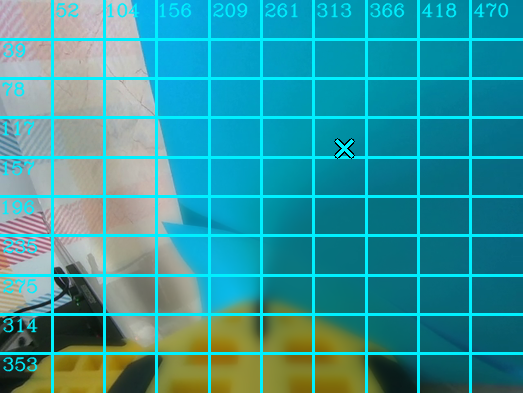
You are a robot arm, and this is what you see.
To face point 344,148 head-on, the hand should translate 1 cm to the right and 6 cm up.
